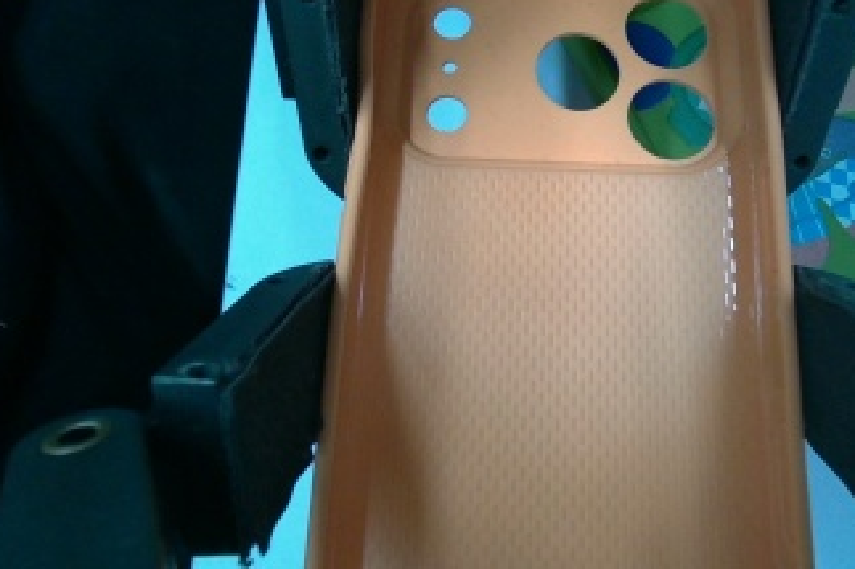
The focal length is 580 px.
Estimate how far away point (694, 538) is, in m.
0.08
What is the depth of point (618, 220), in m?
0.09
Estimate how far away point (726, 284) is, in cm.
9.0
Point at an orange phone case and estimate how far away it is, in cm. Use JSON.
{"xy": [565, 395], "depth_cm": 8.5}
